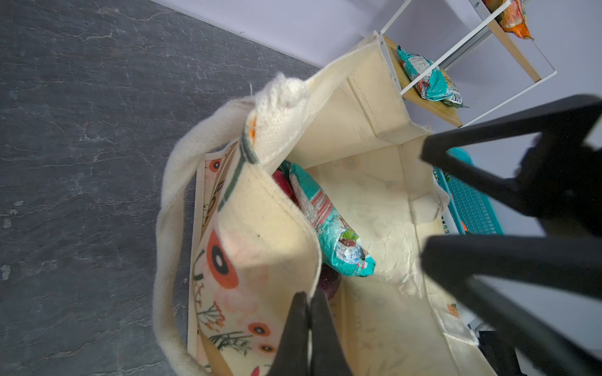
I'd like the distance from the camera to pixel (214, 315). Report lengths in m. Approximately 0.116 m.
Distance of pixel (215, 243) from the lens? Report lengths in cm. Looks like 9.8 cm.
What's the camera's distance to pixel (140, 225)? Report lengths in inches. 11.0 in, roughly.
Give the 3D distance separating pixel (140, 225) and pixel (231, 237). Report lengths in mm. Looks like 266 mm.
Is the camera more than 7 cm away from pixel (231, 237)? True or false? True
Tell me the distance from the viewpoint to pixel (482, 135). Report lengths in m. About 0.122 m.
